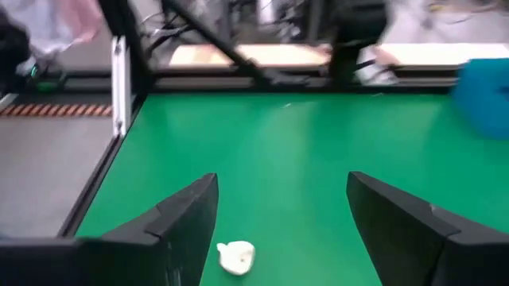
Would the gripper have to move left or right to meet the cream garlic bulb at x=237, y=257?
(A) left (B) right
(A)
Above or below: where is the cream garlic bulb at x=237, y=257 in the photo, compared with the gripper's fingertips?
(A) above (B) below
(B)
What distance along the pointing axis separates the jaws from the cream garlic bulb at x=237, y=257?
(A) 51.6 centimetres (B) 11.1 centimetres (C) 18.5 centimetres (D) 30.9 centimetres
(B)
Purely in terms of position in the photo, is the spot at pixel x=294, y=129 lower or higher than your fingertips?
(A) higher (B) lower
(A)
